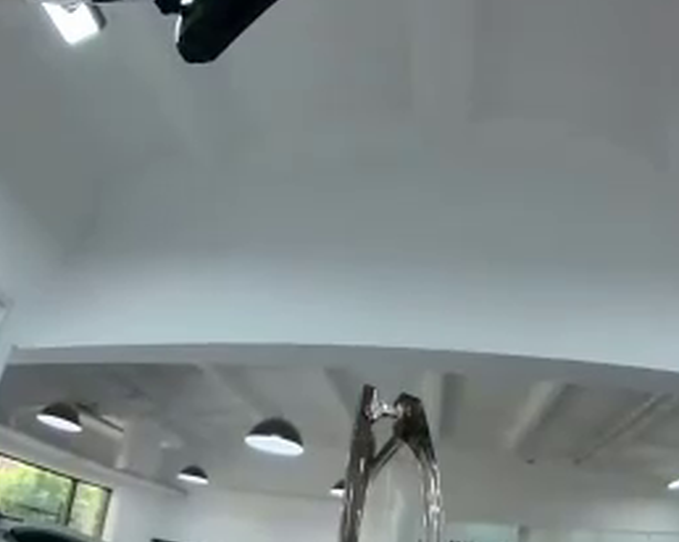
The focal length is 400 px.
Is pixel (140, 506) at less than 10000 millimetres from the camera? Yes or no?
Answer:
Yes
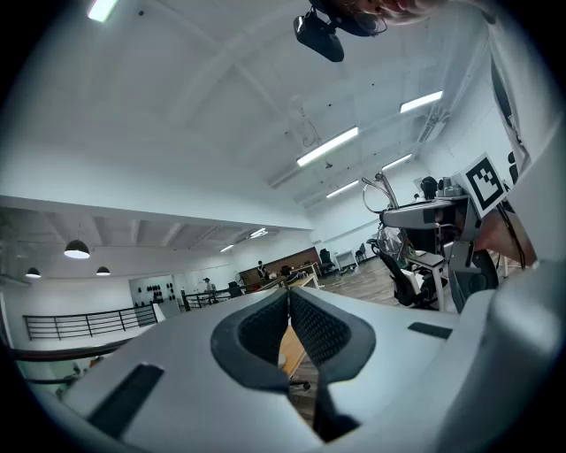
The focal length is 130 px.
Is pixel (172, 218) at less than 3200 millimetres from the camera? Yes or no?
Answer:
Yes
